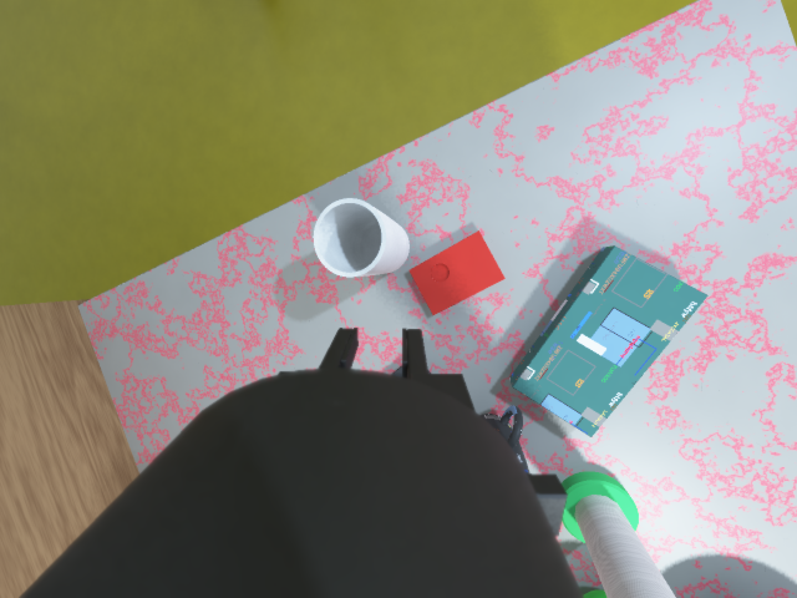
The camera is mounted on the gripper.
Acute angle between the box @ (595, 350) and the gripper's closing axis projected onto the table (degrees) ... 60°
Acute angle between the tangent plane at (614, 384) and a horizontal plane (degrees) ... 0°
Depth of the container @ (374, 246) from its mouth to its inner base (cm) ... 12 centimeters
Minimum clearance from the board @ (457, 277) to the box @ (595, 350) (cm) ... 8 centimeters
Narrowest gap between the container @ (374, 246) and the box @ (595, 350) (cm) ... 20 centimeters
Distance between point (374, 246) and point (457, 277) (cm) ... 13 centimeters
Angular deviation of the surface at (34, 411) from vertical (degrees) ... 0°
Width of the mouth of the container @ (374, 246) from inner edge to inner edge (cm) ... 7 centimeters
